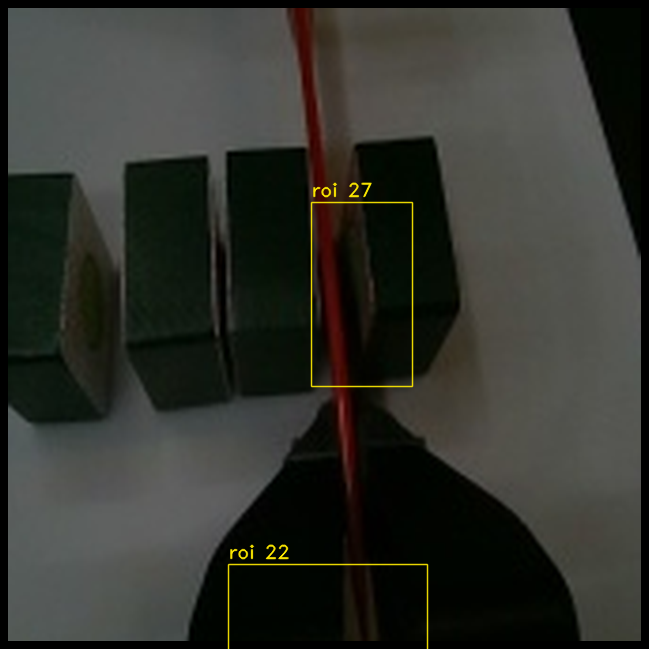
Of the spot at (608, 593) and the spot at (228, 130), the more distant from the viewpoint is the spot at (228, 130).
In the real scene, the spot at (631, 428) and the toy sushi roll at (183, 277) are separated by 12.5 centimetres, point to point.
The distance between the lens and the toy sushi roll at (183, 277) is 12.9 centimetres.
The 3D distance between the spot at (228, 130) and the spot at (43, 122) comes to 5.8 centimetres.
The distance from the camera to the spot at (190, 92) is 19.0 centimetres.
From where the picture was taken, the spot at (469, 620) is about 7.2 centimetres away.
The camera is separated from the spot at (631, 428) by 16.0 centimetres.
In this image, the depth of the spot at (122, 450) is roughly 15.6 centimetres.
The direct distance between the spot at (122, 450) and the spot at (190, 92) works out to 8.9 centimetres.
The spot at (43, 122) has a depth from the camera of 18.5 centimetres.
